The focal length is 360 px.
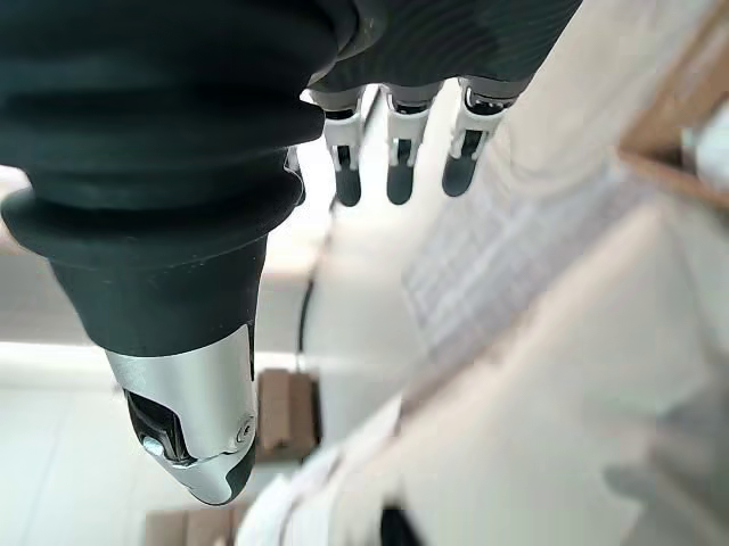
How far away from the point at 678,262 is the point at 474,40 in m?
0.434

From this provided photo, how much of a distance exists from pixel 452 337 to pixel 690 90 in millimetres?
750

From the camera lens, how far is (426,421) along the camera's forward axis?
0.540 metres

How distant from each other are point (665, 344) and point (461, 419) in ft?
0.733

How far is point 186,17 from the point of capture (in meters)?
0.043

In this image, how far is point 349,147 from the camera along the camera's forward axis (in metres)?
0.149

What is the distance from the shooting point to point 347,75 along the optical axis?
93 millimetres

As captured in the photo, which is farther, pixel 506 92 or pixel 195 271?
pixel 506 92

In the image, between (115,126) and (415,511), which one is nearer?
(115,126)

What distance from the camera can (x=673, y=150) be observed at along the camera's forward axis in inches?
18.41

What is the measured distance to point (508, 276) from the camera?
2.927 feet

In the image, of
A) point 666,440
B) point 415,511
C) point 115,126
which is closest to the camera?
point 115,126

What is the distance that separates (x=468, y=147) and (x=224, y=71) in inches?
5.09

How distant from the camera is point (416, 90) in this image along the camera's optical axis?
0.367 ft

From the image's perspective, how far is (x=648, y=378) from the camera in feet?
1.071

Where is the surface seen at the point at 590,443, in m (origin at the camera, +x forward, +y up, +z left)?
(0.316, -0.136, -0.213)

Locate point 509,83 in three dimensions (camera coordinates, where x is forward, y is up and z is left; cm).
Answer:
(10.6, 6.1, -4.7)

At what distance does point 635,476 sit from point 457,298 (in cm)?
78.9

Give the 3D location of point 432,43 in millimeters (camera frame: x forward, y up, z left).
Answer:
(85, 58, -20)

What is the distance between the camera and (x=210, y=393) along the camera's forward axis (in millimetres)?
70

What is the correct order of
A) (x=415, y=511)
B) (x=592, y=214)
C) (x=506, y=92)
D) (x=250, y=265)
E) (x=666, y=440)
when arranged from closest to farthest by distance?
(x=250, y=265), (x=506, y=92), (x=666, y=440), (x=415, y=511), (x=592, y=214)

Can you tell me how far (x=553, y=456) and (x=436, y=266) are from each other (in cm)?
88.0

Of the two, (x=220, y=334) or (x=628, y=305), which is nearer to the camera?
(x=220, y=334)
